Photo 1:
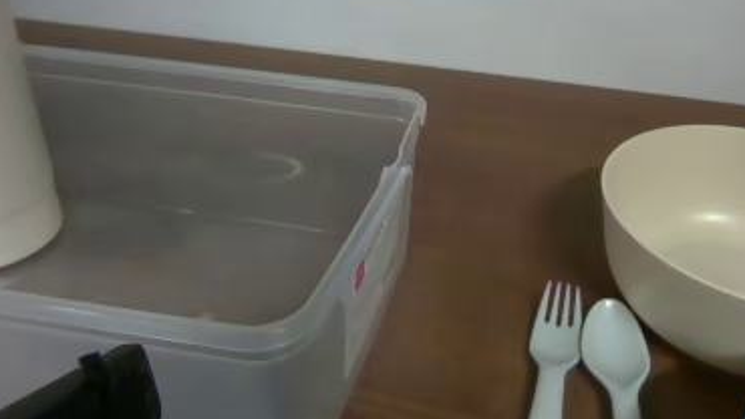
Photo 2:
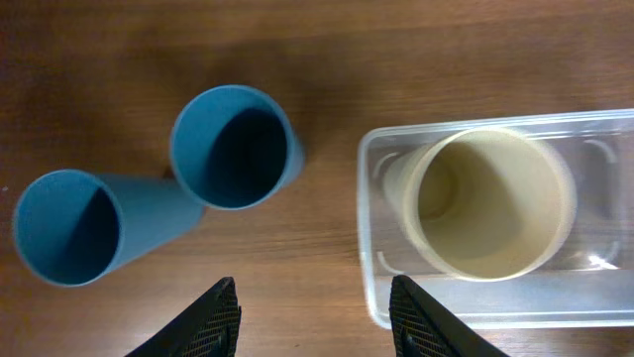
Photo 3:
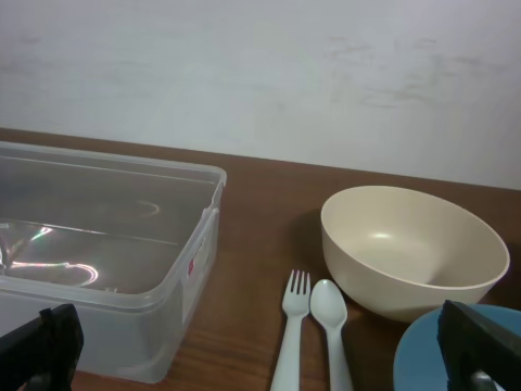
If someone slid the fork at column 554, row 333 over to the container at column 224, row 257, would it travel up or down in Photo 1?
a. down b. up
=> b. up
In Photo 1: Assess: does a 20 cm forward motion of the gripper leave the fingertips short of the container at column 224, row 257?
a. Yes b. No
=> a. Yes
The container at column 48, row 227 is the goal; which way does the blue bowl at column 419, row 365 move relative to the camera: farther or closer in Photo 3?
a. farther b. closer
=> a. farther
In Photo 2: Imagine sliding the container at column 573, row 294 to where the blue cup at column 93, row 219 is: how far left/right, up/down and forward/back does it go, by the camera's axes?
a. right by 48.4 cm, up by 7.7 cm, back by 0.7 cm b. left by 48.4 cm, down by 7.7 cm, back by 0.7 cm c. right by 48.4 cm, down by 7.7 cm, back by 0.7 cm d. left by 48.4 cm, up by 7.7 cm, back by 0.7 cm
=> d. left by 48.4 cm, up by 7.7 cm, back by 0.7 cm
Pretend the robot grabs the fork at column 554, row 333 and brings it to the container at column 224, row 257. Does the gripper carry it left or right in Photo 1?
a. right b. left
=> b. left
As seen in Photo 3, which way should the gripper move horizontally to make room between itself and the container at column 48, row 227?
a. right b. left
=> a. right
